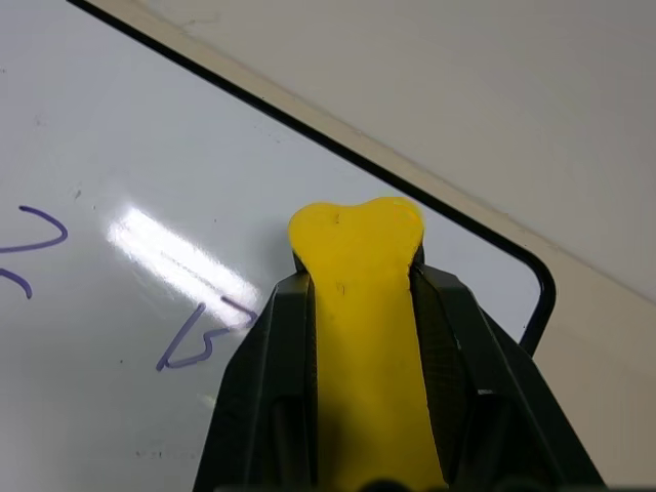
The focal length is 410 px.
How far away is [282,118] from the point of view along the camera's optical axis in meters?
0.155

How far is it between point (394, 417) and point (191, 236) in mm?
89

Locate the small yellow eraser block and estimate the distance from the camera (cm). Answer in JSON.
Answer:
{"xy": [361, 297], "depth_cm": 9.6}

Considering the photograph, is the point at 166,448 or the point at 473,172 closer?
the point at 166,448

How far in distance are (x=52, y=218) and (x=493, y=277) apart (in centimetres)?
15.0

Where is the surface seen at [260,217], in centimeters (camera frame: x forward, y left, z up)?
(14.1, 2.2, 1.0)

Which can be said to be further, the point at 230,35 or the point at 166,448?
the point at 230,35

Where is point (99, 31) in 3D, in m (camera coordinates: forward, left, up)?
(0.163, 0.092, 0.088)

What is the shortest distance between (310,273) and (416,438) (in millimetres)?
43

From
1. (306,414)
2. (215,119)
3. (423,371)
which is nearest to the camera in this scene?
(306,414)

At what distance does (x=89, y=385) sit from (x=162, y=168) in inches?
2.98

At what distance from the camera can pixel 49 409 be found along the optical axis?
0.117 m

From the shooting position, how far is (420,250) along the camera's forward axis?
4.09 inches

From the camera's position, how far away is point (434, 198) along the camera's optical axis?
14.5cm

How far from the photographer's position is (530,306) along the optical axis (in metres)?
0.129

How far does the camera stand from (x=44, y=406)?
0.386 ft

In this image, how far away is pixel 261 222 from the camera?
5.53 inches

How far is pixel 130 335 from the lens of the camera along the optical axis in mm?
126
